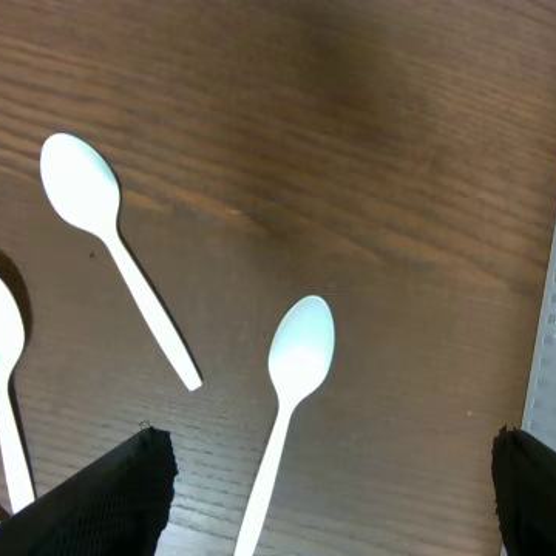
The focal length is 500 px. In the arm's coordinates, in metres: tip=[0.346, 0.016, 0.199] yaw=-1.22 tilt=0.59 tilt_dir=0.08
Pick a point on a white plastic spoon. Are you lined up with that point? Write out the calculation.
White plastic spoon: at (301, 348)
Spot straight below the gripper: (263, 370)
Offset right in the picture ≈ 0.022 m
Offset up in the picture ≈ 0.013 m
Picture right, in the arm's axes = (cos(yaw), sin(yaw)) = (cos(-1.22), sin(-1.22)) = (0.344, -0.939)
Picture up, in the arm's axes = (-sin(yaw), cos(yaw)) = (0.939, 0.344)
Move = offset right × picture right + offset up × picture up = 0.022 × (0.344, -0.939) + 0.013 × (0.939, 0.344) = (0.020, -0.016) m
Goal = tip + move = (0.346, 0.016) + (0.020, -0.016) = (0.366, 0.000) m
Distance to move = √(0.020² + (-0.016)²) = 0.026 m
Lined up (within 0.02 m)? 0.026 ≥ 0.02, so no
